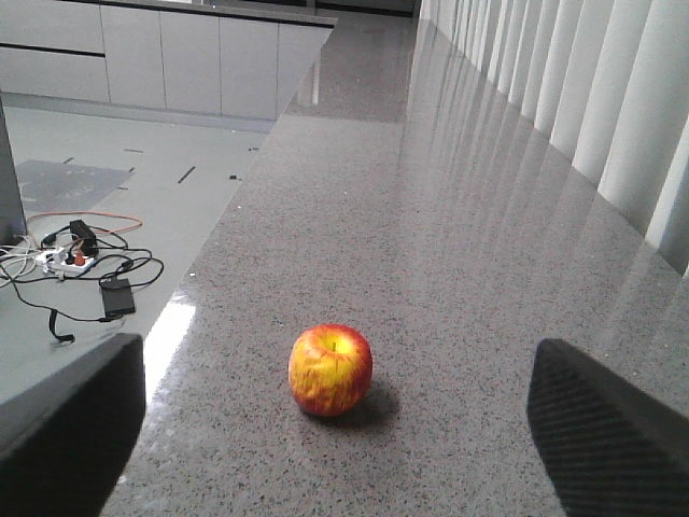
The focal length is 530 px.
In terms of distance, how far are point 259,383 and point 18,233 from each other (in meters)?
2.25

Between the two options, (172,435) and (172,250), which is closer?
(172,435)

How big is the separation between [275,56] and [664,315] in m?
3.42

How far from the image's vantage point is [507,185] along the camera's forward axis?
3.309 ft

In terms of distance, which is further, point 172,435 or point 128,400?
point 172,435

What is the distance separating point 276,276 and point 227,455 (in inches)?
10.60

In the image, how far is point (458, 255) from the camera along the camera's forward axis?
0.75 metres

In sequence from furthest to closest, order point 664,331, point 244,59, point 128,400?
point 244,59, point 664,331, point 128,400

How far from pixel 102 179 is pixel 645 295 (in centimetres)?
287.0

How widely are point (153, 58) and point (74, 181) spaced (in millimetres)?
1269

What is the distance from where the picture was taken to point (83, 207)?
8.659ft

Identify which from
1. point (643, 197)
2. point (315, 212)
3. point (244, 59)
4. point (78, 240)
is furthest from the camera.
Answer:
point (244, 59)

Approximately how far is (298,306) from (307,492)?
239 mm

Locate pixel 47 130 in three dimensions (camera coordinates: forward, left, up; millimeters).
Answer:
(3577, 1968, 738)

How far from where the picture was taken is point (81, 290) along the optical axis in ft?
6.65

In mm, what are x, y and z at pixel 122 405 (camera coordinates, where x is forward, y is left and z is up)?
(105, 43, -32)

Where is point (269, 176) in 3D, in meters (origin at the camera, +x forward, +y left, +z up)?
(0.952, 0.132, 0.117)

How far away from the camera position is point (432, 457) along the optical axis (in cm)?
43.5

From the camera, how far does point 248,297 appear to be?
0.61 metres

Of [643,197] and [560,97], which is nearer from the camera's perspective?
[643,197]

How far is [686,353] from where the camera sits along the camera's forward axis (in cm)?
59.1

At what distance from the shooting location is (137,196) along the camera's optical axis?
9.172 feet

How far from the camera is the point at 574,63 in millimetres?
1184
